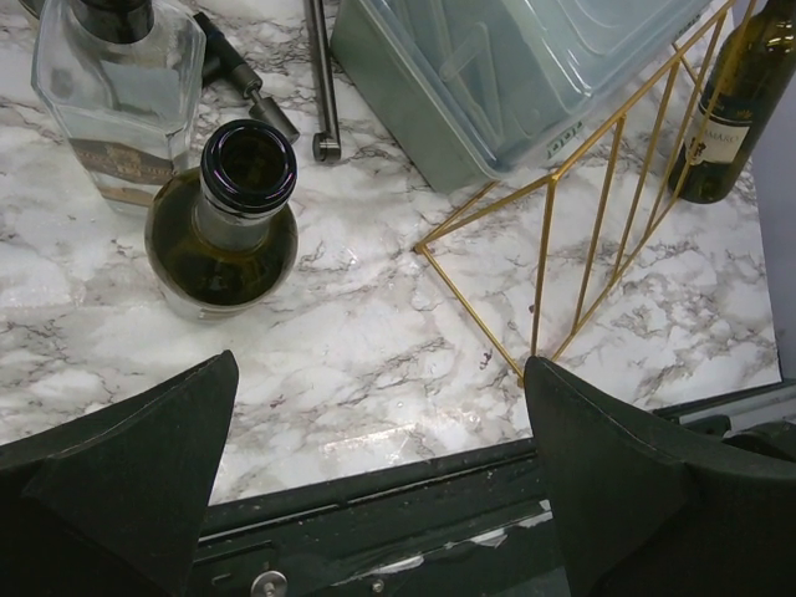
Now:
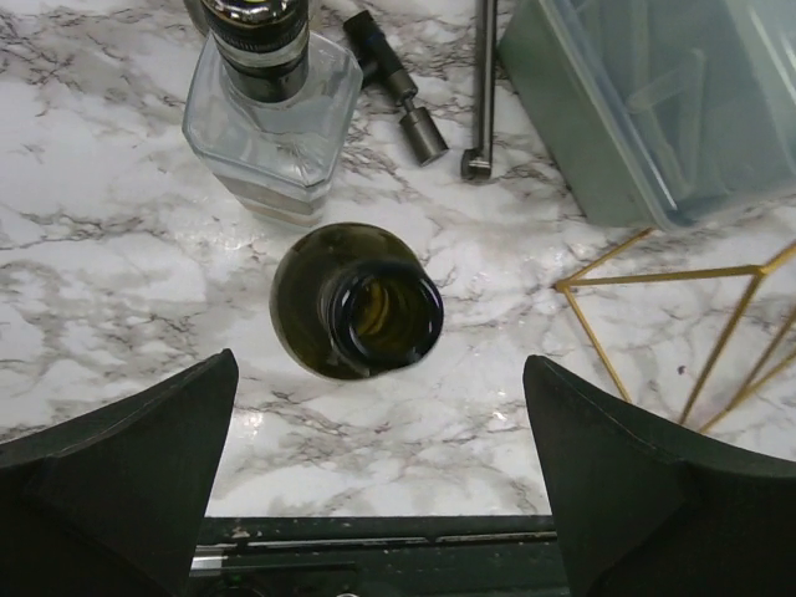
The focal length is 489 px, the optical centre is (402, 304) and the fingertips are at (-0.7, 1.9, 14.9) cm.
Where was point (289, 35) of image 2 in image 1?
out of view
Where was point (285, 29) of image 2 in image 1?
out of view
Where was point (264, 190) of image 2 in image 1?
[124, 152]
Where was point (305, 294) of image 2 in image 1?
[178, 226]
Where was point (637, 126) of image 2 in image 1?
[451, 91]
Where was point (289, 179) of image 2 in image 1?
[148, 127]
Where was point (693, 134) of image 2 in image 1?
[493, 92]
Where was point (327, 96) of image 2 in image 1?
[174, 51]
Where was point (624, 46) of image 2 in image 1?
[429, 26]
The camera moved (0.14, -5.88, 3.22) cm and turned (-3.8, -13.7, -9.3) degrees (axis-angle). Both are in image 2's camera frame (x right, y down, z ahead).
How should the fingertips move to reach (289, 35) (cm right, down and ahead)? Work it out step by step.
Same point in image 1: out of view, so can't triangulate
Estimated depth ≈ 13.4 cm
Right of the camera = (x − centre x) × depth / focal length = (289 − 402) × 13.4 / 489 = -3.1 cm
Down from the camera = (y − centre y) × depth / focal length = (35 − 304) × 13.4 / 489 = -7.4 cm
From the fingertips = (right, down, depth) − fingertips = (-3.1, -7.4, 13.4) − (-0.7, 1.9, 14.9) = (-2.4, -9.3, -1.5) cm
Would closing now pinch that exact spot? no
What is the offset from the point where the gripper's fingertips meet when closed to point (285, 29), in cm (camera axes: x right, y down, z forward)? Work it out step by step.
Same point in image 1: out of view, so can't triangulate
Estimated depth ≈ 13.0 cm
Right of the camera = (x − centre x) × depth / focal length = (285 − 402) × 13.0 / 489 = -3.1 cm
Down from the camera = (y − centre y) × depth / focal length = (29 − 304) × 13.0 / 489 = -7.3 cm
From the fingertips = (right, down, depth) − fingertips = (-3.1, -7.3, 13.0) − (-0.7, 1.9, 14.9) = (-2.4, -9.2, -1.9) cm
Would closing now pinch that exact spot? no
